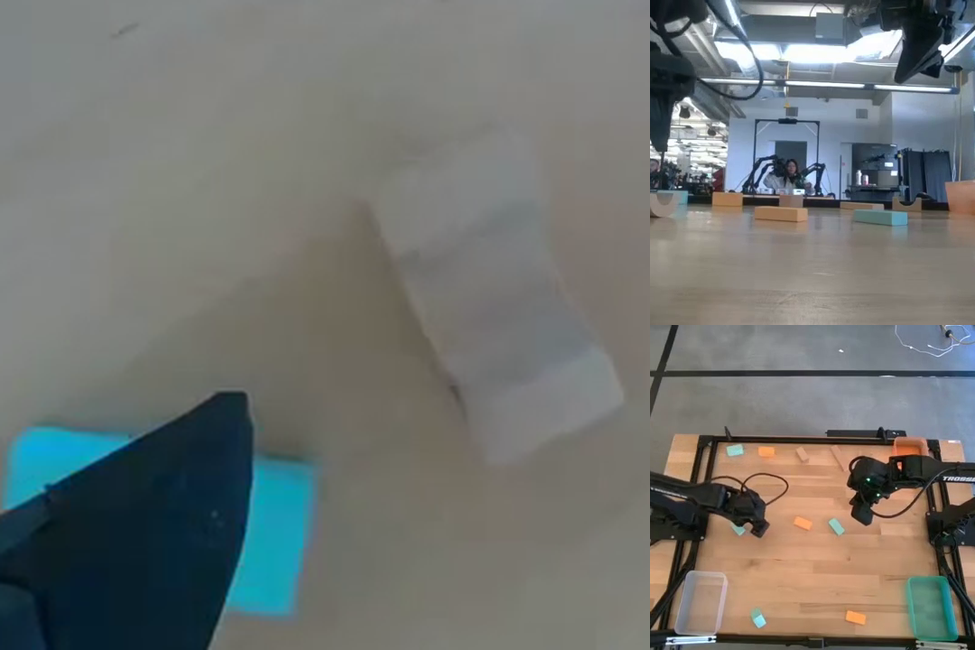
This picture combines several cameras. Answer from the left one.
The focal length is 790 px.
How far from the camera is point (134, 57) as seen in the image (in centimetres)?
16.1

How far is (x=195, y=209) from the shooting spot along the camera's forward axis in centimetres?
16.7

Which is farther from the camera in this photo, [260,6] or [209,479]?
[260,6]

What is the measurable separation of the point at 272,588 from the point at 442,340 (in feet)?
0.210

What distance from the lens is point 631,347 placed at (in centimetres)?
17.6

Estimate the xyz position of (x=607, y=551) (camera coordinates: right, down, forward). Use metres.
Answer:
(0.069, 0.055, 0.185)

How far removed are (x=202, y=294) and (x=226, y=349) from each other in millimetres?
13

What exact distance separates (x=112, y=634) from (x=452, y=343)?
0.116 metres

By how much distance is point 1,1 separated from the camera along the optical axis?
0.159 meters

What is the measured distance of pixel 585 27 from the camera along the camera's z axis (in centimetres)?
16.1

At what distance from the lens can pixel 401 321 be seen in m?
0.173

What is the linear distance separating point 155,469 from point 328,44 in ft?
0.357

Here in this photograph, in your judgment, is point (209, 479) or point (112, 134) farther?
point (112, 134)

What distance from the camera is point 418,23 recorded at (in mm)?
161

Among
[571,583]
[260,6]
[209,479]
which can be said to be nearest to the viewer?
[209,479]

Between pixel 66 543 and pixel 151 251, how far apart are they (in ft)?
0.353

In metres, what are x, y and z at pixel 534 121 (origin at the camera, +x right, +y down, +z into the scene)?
(0.046, -0.044, 0.165)

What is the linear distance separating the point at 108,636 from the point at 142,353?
106mm

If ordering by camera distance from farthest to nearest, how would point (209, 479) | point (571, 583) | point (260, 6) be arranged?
point (571, 583), point (260, 6), point (209, 479)

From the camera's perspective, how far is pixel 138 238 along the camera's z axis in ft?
0.552

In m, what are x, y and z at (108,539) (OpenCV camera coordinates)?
(-0.018, 0.018, 0.070)

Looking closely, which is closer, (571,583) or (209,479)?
(209,479)

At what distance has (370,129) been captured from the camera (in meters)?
0.165
